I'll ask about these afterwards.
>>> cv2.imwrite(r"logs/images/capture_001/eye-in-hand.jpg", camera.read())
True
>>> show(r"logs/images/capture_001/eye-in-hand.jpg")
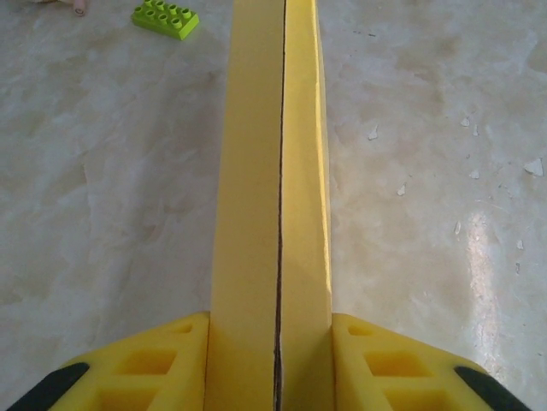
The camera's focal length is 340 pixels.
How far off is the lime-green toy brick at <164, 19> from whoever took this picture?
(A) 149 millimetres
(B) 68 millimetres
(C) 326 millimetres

(C) 326 millimetres

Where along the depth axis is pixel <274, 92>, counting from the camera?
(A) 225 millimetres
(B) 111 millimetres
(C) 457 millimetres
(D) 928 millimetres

(B) 111 millimetres

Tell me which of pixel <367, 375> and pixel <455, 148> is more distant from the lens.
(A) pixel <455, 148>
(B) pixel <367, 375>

(A) pixel <455, 148>

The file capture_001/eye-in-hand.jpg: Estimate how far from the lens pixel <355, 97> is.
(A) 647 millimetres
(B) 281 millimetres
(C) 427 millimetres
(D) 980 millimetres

(B) 281 millimetres

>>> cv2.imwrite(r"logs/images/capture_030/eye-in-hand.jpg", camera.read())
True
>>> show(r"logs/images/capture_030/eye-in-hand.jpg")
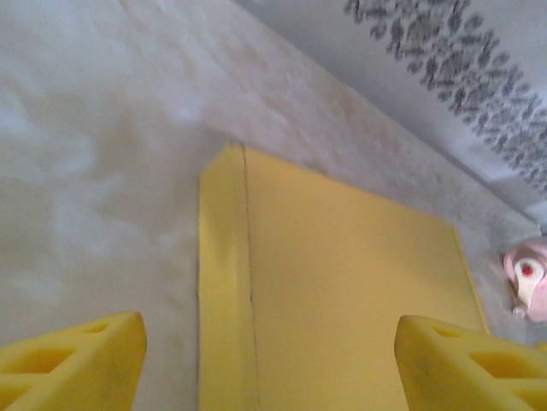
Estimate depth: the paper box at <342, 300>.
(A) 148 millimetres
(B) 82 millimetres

(A) 148 millimetres

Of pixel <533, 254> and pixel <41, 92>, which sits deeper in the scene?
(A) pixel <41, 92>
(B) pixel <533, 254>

(B) pixel <533, 254>

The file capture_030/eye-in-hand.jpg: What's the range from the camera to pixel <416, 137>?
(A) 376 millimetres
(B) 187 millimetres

(A) 376 millimetres

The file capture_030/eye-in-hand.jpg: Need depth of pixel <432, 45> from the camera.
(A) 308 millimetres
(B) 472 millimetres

(A) 308 millimetres

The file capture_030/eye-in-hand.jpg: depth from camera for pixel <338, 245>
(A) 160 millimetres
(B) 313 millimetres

(A) 160 millimetres

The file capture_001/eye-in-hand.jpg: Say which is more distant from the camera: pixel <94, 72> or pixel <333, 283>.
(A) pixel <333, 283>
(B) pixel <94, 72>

(B) pixel <94, 72>

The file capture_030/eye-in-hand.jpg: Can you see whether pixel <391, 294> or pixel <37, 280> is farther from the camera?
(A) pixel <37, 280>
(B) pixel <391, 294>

(B) pixel <391, 294>

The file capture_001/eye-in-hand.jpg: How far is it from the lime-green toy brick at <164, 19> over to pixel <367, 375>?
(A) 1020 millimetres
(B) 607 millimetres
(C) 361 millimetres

(C) 361 millimetres

